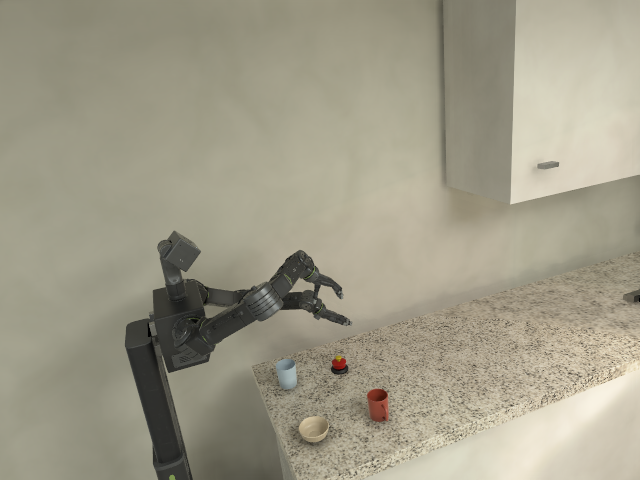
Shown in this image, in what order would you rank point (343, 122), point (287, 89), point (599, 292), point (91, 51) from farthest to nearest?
point (599, 292), point (343, 122), point (287, 89), point (91, 51)

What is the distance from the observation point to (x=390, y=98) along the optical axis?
2242mm

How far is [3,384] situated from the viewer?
1994 millimetres

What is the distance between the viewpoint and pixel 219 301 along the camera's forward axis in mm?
1951

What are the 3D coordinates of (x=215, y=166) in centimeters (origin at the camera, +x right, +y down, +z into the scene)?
(-46.2, -32.5, 204.6)

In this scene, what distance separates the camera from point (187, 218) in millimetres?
2067

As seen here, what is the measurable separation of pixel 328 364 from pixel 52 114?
1.54m

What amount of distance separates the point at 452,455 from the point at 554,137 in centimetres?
139.4

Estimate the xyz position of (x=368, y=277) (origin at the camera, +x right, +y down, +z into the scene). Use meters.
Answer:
(0.260, 0.201, 2.484)

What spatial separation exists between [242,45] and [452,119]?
106.8cm

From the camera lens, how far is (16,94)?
172.4 cm

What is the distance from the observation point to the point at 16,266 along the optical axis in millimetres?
1884

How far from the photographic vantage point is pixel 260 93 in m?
2.03

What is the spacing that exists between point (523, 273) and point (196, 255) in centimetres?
211.8

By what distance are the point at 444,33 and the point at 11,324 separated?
2.33 m

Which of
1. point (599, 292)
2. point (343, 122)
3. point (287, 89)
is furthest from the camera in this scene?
point (599, 292)

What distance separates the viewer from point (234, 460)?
2.51 meters

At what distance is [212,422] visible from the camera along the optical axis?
7.878 ft

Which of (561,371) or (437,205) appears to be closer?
(561,371)

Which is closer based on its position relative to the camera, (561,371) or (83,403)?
(561,371)

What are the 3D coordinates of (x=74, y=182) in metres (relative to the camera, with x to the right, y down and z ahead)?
(-0.994, -0.233, 1.872)

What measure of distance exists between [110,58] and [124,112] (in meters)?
0.20
